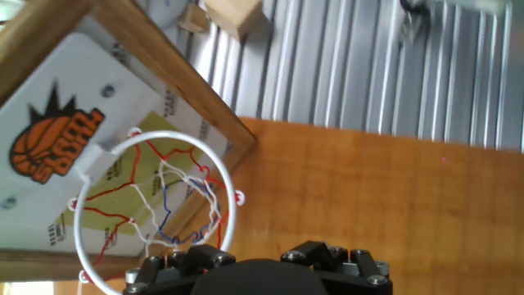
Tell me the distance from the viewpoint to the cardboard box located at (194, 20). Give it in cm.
53
